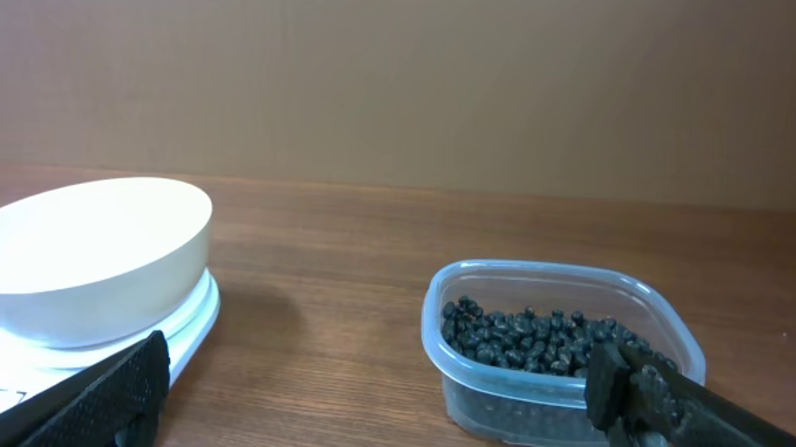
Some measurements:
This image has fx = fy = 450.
The vertical direction in the image that takes the gripper toward the scale at [7, 369] is down.
In image coordinates, the gripper lies on the following side of the white bowl at [80, 262]: right.
From the camera's view, the hand is located, with respect to the scale at [7, 369], on the right.
Looking at the image, the white bowl at [80, 262] is positioned relative to the scale at [7, 369] in this vertical direction: up.
